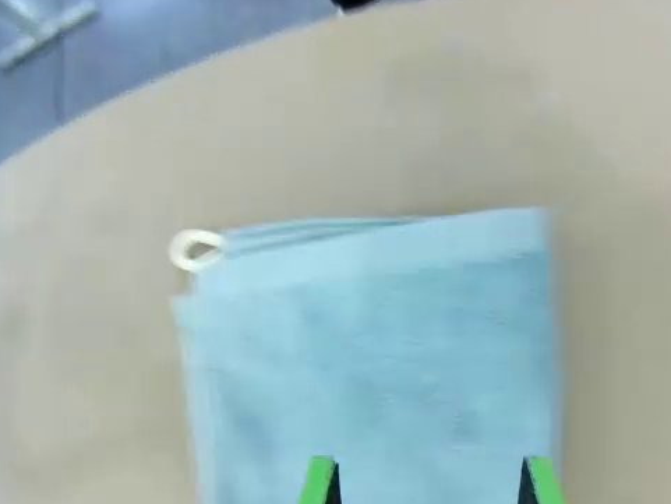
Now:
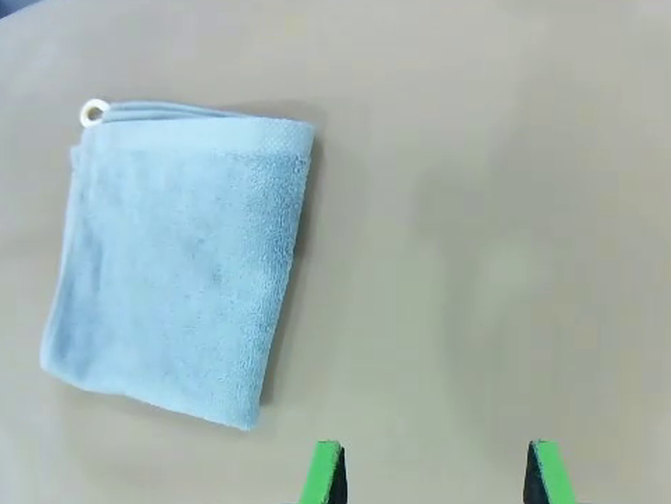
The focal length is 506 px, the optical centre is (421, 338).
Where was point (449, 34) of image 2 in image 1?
[632, 73]
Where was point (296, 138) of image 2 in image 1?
[523, 223]
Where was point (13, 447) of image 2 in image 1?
out of view
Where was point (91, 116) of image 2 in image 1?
[192, 255]
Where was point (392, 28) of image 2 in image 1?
[573, 76]
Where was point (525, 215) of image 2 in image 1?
out of view
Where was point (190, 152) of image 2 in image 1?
[376, 270]
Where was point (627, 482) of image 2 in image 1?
out of view
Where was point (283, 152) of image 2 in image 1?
[510, 244]
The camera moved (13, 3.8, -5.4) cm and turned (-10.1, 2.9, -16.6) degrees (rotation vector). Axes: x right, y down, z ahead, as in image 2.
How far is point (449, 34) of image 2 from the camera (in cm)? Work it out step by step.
Same point in image 1: (632, 73)
Lens distortion: too large to triangulate
Depth by eye ≈ 26.8 cm
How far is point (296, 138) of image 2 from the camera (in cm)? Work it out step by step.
Same point in image 1: (523, 223)
Lens distortion: too large to triangulate
Depth by eye ≈ 27.6 cm
